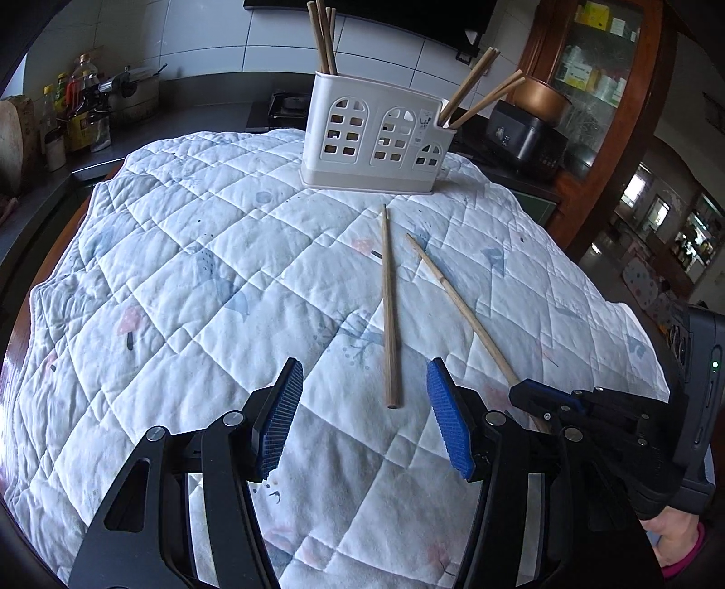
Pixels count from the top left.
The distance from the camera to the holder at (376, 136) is 0.293 meters.
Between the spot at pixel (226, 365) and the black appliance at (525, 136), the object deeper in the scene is the black appliance at (525, 136).
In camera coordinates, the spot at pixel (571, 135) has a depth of 0.819 meters.
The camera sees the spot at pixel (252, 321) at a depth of 0.178 meters.
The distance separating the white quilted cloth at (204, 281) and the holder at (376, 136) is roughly 0.245 meters.
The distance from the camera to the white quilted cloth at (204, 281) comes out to 0.190 meters.
